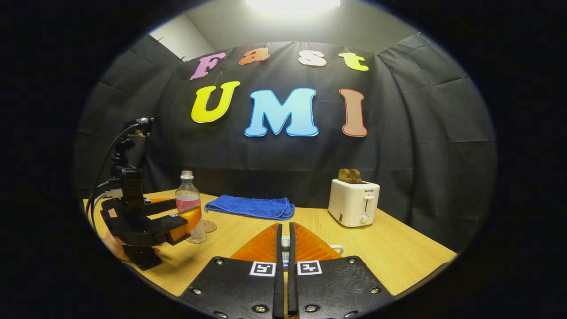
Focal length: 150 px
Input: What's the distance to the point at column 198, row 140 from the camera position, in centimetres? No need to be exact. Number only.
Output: 66
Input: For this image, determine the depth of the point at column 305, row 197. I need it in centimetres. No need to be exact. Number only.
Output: 64
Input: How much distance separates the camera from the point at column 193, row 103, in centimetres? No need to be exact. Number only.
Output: 67
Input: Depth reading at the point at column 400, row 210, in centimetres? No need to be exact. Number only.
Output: 50
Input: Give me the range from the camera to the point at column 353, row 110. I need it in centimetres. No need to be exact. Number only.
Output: 64
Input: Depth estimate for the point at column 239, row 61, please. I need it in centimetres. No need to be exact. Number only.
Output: 72
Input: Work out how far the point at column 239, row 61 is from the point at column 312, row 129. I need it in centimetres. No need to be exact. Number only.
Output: 78
